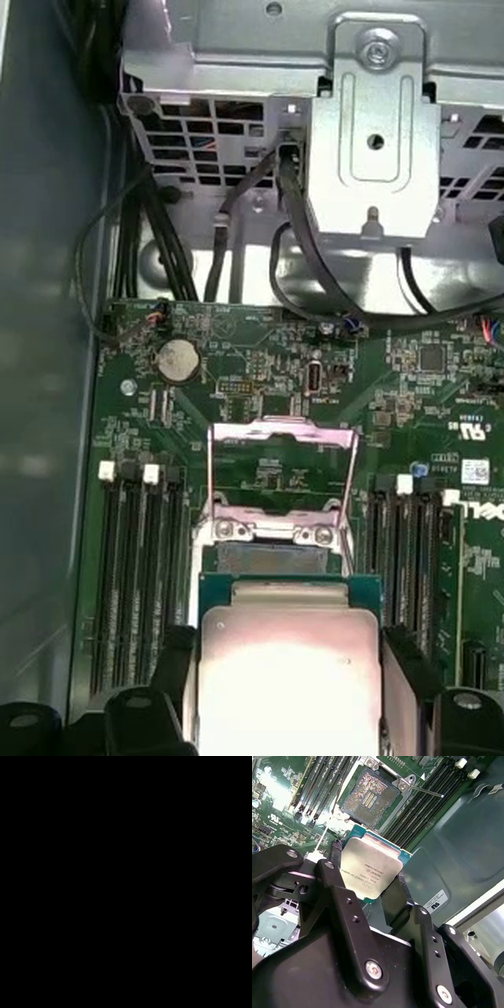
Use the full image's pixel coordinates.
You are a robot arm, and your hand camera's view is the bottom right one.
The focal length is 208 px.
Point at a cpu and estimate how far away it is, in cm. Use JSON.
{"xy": [372, 869], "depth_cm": 14.6}
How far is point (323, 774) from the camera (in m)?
0.242
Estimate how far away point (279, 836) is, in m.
0.291
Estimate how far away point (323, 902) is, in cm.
9.2
